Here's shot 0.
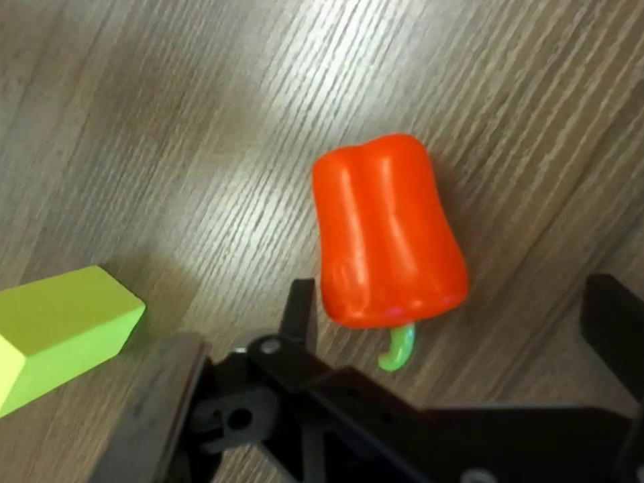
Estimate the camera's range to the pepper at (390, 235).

14.7 centimeters

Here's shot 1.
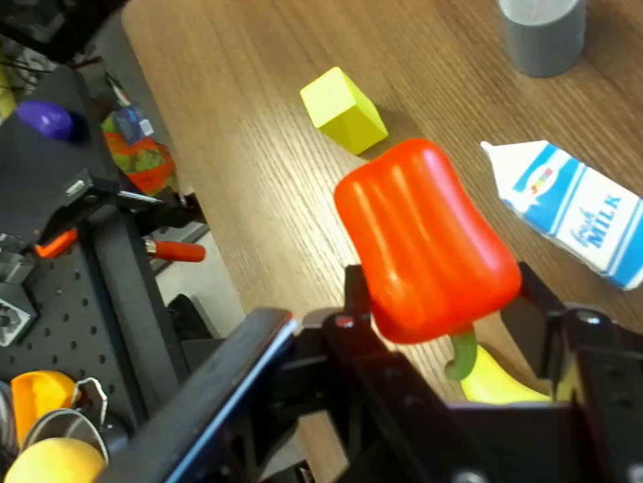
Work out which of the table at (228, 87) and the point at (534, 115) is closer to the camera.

the point at (534, 115)

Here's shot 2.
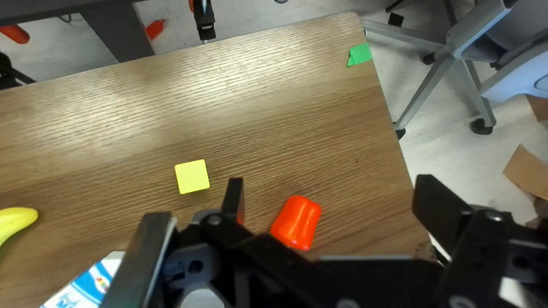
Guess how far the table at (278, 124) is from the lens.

39.9 centimeters

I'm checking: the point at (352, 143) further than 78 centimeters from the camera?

nope

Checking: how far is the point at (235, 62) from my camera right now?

39.2 centimeters

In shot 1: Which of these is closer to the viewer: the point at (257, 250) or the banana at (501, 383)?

the banana at (501, 383)

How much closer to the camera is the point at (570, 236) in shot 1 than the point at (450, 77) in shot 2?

102.9 centimeters

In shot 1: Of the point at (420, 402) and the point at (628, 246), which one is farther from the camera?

the point at (628, 246)

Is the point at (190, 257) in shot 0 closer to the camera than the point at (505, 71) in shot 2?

yep

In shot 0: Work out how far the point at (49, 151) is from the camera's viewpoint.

22.1 centimeters

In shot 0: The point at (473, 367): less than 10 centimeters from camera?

nope

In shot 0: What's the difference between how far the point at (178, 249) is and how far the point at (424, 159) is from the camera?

6.1 centimeters

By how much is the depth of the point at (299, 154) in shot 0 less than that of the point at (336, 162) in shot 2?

22.6 centimeters

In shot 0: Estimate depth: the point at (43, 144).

22.1 centimeters

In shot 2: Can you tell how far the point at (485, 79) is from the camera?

127.0 centimeters

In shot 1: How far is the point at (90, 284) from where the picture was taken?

41.4 centimeters

